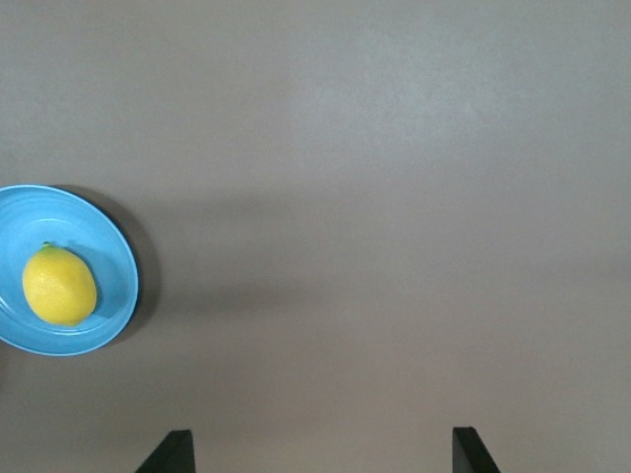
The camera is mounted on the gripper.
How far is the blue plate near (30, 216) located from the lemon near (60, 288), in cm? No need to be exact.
10 centimetres
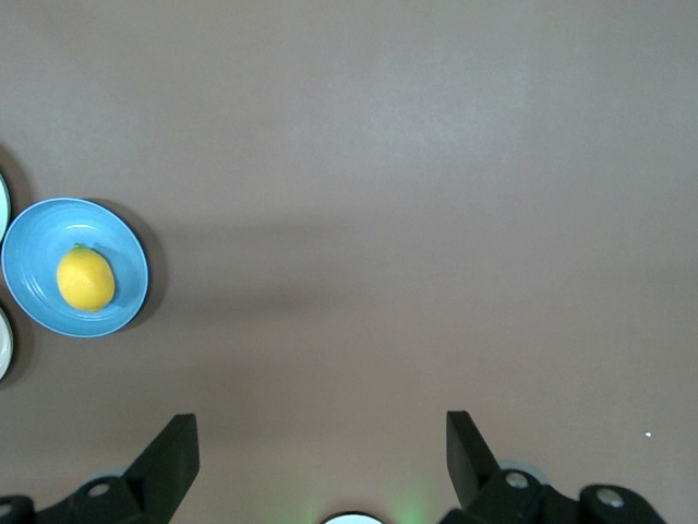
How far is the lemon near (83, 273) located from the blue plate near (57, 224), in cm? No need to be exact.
9 centimetres
